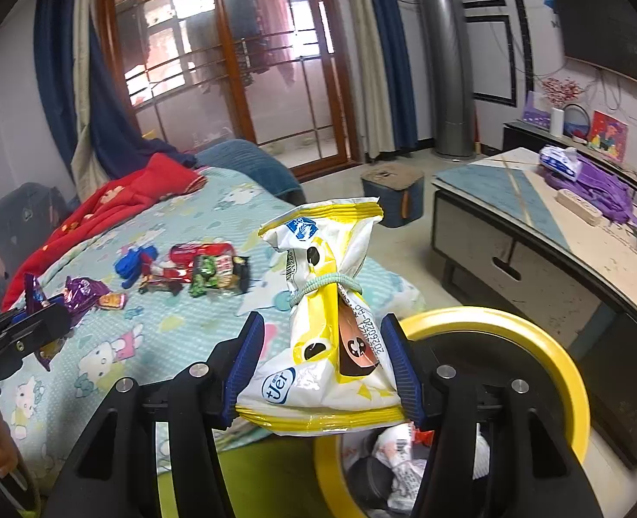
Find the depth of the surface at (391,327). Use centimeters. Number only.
10
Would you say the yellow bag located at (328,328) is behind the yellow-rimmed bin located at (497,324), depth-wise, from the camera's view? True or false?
False
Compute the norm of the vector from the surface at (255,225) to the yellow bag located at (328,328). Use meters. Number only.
0.30
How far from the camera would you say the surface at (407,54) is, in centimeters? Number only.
154
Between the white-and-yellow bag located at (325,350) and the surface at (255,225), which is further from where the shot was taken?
surface at (255,225)
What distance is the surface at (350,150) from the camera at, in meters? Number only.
2.15
